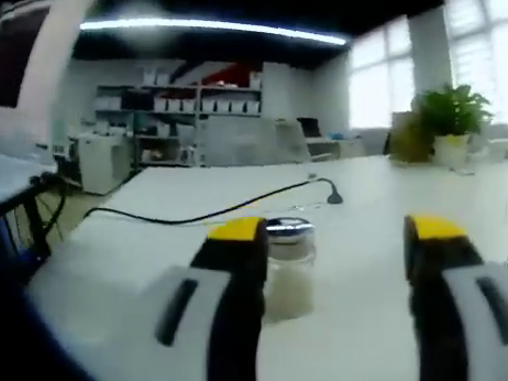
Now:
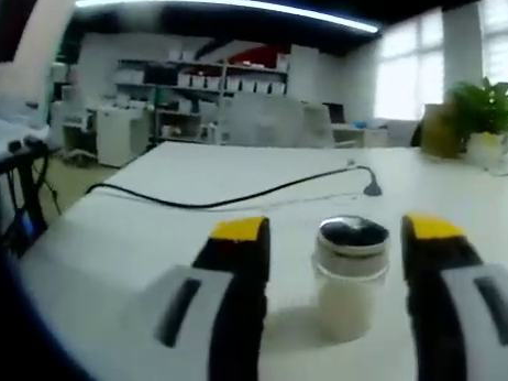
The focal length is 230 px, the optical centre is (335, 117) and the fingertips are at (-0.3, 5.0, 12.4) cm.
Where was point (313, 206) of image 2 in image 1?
[282, 215]
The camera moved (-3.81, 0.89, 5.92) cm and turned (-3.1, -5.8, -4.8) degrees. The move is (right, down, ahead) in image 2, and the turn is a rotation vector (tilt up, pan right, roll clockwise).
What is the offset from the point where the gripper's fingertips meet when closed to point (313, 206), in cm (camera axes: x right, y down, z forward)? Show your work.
Same point in image 1: (282, 215)
Lens distortion: too large to triangulate
Estimated depth: about 36.9 cm
Right of the camera: about -3.7 cm
Down from the camera: about 15.1 cm
From the fingertips = (right, down, depth) - fingertips = (-3.7, 15.1, 36.9) - (-0.3, 5.0, 12.4) = (-3.4, 10.1, 24.5) cm
Is that point where the fingertips would close? no
